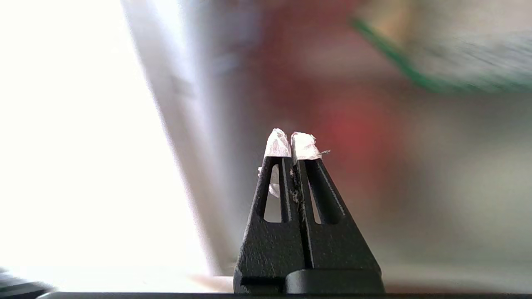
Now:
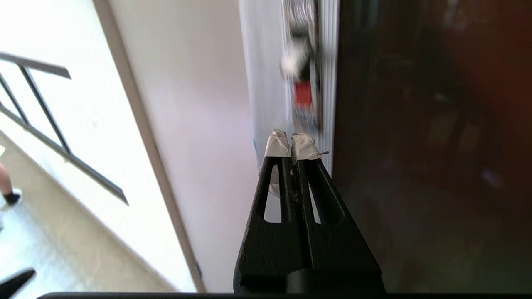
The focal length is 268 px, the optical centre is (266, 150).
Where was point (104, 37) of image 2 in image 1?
out of view
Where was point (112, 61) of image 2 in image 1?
out of view
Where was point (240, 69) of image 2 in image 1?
out of view
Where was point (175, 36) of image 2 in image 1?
out of view
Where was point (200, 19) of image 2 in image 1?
out of view
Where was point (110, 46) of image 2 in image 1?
out of view
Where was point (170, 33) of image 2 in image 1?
out of view
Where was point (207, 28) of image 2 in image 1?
out of view
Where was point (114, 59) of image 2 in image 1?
out of view
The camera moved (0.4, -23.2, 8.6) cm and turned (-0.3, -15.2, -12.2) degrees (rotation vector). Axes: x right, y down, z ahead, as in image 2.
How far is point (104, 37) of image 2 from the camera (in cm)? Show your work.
Match in image 1: out of view, so can't triangulate
Depth ≈ 69.6 cm
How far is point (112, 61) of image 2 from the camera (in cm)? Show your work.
Match in image 1: out of view, so can't triangulate
Depth ≈ 72.8 cm
